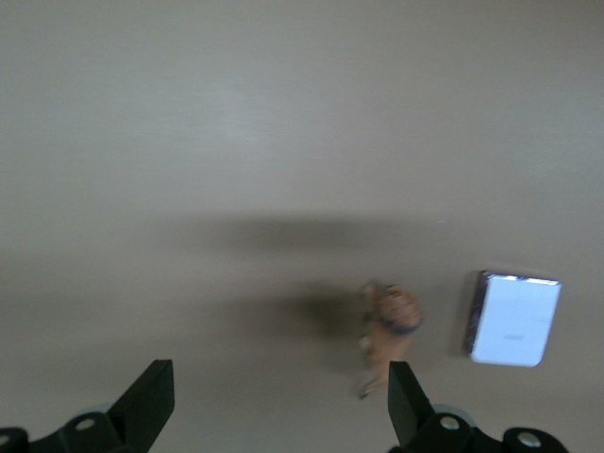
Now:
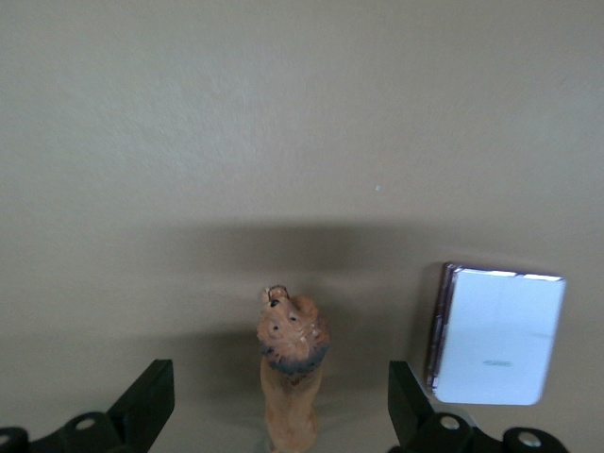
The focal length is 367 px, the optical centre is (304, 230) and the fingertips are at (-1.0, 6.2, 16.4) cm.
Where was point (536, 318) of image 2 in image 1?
[540, 309]
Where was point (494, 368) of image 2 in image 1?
[511, 340]
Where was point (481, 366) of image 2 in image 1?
[503, 339]
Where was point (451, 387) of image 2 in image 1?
[482, 352]
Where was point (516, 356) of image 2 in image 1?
[526, 333]
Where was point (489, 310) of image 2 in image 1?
[509, 302]
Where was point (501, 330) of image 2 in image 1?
[517, 316]
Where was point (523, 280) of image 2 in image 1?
[532, 283]
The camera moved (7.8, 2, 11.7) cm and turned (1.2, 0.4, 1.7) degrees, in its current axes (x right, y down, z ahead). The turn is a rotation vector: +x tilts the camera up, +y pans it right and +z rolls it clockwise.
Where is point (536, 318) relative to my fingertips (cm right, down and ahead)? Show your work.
Match in image 1: (540, 309)
Lens distortion: small
With the camera's turn undone = (540, 309) rotated by (-1.2, -0.4, -1.7) degrees = (540, 310)
Parallax in y = 310 - 318 = -8 px, too small to triangulate
Depth by eye ≈ 21.7 cm
Right of the camera ≈ 13.9 cm
Down from the camera ≈ 5.3 cm
From the fingertips = (right, down, depth) - fingertips = (13.9, 5.3, 21.7) - (-1.0, 6.2, 16.4) = (14.9, -0.9, 5.3) cm
Between the fingers? no
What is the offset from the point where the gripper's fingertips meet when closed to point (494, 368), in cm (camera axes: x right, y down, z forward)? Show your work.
Match in image 1: (511, 340)
Lens distortion: small
With the camera's turn undone = (511, 340) rotated by (-1.2, -0.4, -1.7) degrees = (512, 342)
Parallax in y = 342 - 368 = -26 px
Pixels from centre = 342 - 230 = 112 px
Depth = (focal length * move down - pixels from centre * move ahead) / parallax = (367 * 2 - 112 * 11.7) / (-26) = (734 - 1310.4) / (-26) = -576.4 / (-26) = 22.2 cm
Right of the camera = (x - centre x) * depth / focal length = (494 - 304) * 22.2 / 367 = 11.5 cm
Down from the camera = (y - centre y) * depth / focal length = (368 - 230) * 22.2 / 367 = 8.3 cm
From the fingertips = (right, down, depth) - fingertips = (11.5, 8.3, 22.2) - (-1.0, 6.2, 16.4) = (12.5, 2.1, 5.8) cm
Between the fingers? no
